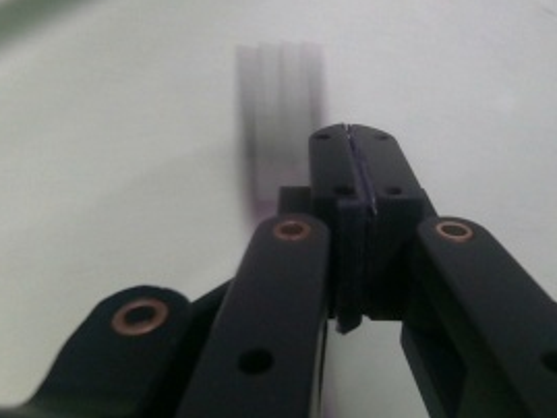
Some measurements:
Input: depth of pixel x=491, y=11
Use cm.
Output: 14.3 cm
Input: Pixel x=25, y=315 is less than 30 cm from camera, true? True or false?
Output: true
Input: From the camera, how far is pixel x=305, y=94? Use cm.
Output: 13.3 cm
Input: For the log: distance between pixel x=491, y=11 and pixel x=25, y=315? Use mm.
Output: 165 mm
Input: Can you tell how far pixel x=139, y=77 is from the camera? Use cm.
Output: 12.9 cm
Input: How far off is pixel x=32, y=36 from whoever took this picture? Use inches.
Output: 5.0 in
